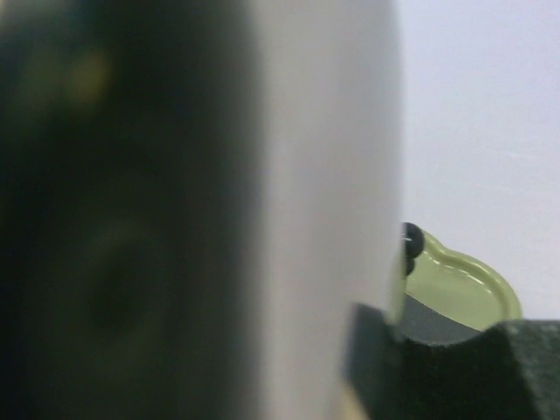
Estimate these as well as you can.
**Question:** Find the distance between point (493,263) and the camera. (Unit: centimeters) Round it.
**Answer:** around 50 cm

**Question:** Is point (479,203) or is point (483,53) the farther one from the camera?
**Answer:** point (479,203)

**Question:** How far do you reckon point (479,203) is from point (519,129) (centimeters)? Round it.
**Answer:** around 10 cm

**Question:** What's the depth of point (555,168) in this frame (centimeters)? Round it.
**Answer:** around 40 cm

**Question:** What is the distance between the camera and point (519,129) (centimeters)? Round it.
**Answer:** around 40 cm

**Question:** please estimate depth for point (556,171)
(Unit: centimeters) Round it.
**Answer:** around 40 cm

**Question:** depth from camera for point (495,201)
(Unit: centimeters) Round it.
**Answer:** around 45 cm

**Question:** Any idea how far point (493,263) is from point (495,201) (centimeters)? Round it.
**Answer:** around 10 cm

